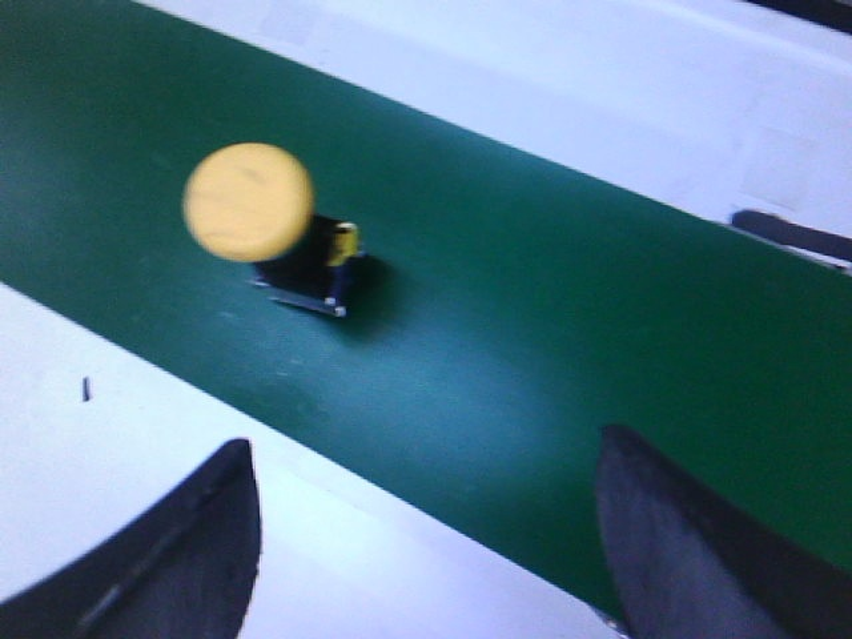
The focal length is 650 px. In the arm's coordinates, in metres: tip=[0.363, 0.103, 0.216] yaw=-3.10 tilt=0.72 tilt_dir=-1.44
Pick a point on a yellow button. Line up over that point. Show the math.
Yellow button: pixel (249, 192)
Going straight down, the gripper lands at: (466, 516)
Offset right in the image: about -0.055 m
Offset up in the image: about 0.086 m
Image right, in the arm's axes = (cos(yaw), sin(yaw)) = (cos(-3.10), sin(-3.10)) = (-0.999, -0.042)
Image up, in the arm's axes = (-sin(yaw), cos(yaw)) = (0.042, -0.999)
Move = offset right * image right + offset up * image up = -0.055 * (-0.999, -0.042) + 0.086 * (0.042, -0.999) = (0.059, -0.084) m
Target = tip + move = (0.363, 0.103) + (0.059, -0.084) = (0.422, 0.019) m
Distance to move = sqrt(0.059^2 + (-0.084)^2) = 0.103 m
Lined up to begin with (within 0.02 m)? 0.103 >= 0.02, so no
